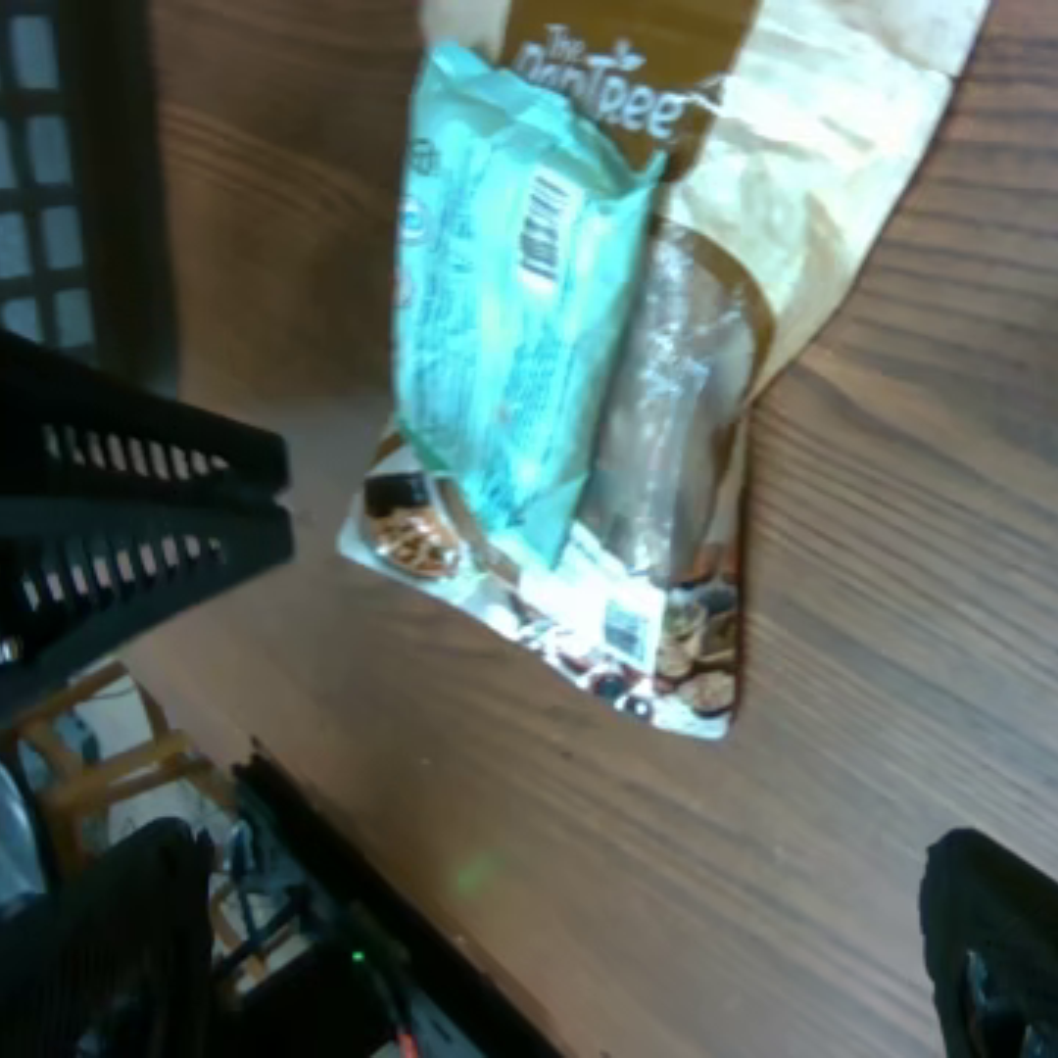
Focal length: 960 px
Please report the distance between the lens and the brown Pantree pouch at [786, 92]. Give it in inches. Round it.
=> ~8 inches
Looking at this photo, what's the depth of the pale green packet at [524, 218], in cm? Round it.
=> ~23 centimeters
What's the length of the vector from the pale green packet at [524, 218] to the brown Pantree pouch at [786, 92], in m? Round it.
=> ~0.07 meters
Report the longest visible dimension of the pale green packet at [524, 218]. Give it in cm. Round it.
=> ~12 centimeters
